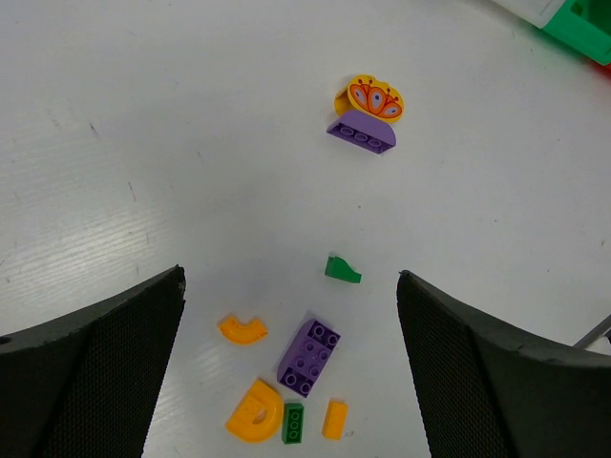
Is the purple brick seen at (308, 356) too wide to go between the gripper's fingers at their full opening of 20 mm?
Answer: yes
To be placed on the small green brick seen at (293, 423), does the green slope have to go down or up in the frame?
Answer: down
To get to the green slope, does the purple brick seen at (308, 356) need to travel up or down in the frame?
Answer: up
